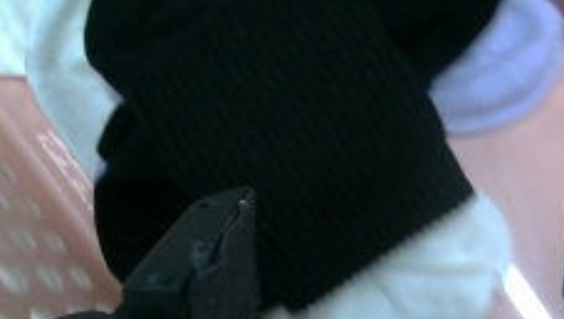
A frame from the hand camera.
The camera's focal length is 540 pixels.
**Question:** For this image, determine the depth of the black sock seen at column 298, row 105.
**Answer:** about 17.3 cm

**Question:** What distance is the lavender sock from the camera at?
**Answer:** about 18.5 cm

